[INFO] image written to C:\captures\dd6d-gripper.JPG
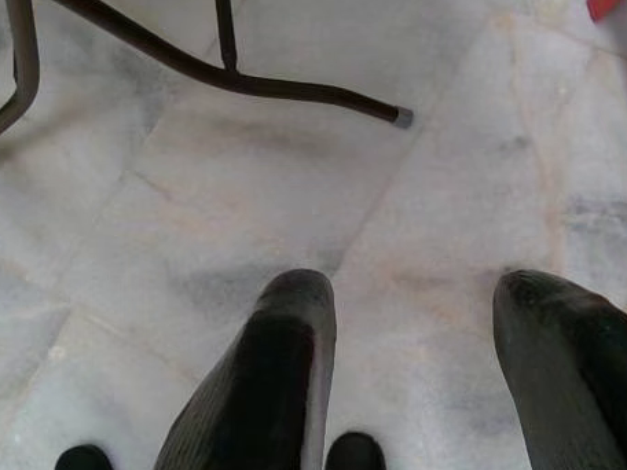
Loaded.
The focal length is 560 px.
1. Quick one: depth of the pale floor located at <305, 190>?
From the look of it, the pale floor located at <305, 190> is 73.2 cm from the camera.
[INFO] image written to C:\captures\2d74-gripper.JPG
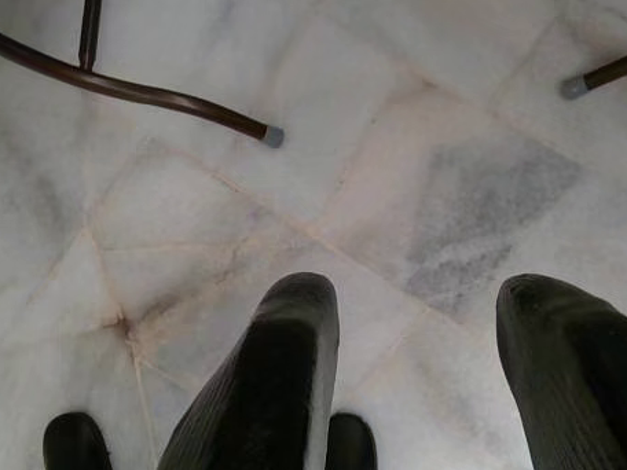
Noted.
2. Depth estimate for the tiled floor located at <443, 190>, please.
The camera sees the tiled floor located at <443, 190> at a depth of 68.9 cm.
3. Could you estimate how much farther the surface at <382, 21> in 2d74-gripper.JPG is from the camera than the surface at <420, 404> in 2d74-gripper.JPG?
The depth gap between the surface at <420, 404> in 2d74-gripper.JPG and the farther surface at <382, 21> in 2d74-gripper.JPG is 12.4 cm.
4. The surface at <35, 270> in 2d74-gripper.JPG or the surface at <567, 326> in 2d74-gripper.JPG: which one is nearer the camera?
In the comparison between the surface at <35, 270> in 2d74-gripper.JPG and the surface at <567, 326> in 2d74-gripper.JPG, the closer to the camera is the surface at <567, 326> in 2d74-gripper.JPG.
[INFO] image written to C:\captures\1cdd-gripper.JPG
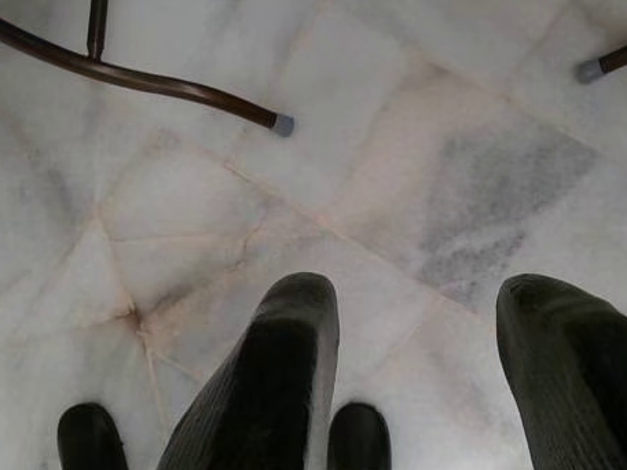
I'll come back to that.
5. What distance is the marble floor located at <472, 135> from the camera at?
Along the camera's viewing axis, the marble floor located at <472, 135> is 68.9 cm out.
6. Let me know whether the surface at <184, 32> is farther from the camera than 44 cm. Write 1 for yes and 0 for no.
1
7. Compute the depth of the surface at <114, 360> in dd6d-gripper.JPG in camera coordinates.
The camera sees the surface at <114, 360> in dd6d-gripper.JPG at a depth of 69.9 cm.
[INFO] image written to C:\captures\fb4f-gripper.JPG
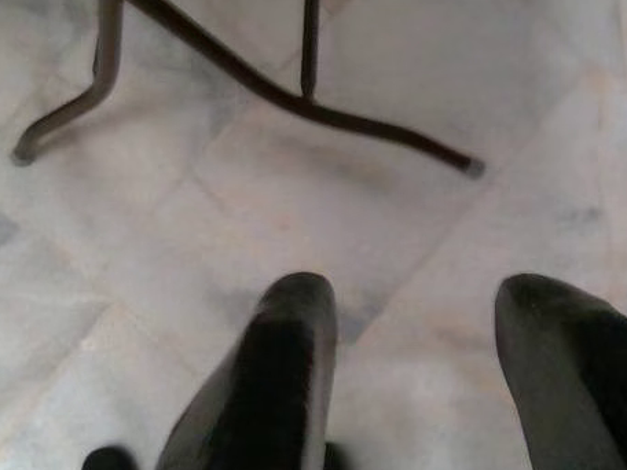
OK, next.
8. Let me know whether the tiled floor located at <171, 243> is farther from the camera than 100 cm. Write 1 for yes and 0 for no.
0
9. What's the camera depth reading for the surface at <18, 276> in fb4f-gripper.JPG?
From where the picture was taken, the surface at <18, 276> in fb4f-gripper.JPG is about 75.7 cm away.
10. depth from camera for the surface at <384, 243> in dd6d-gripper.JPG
The surface at <384, 243> in dd6d-gripper.JPG has a depth from the camera of 70.0 cm.
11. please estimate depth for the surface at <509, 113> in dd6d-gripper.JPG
The estimated depth of the surface at <509, 113> in dd6d-gripper.JPG from the camera is 73.1 cm.
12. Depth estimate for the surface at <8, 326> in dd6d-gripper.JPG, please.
The distance between the camera and the surface at <8, 326> in dd6d-gripper.JPG comes out to 73.1 cm.
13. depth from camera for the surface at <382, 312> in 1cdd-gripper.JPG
In camera coordinates, the surface at <382, 312> in 1cdd-gripper.JPG has a depth of 65.6 cm.
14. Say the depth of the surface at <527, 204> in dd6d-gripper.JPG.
The surface at <527, 204> in dd6d-gripper.JPG is at a depth of 69.4 cm.
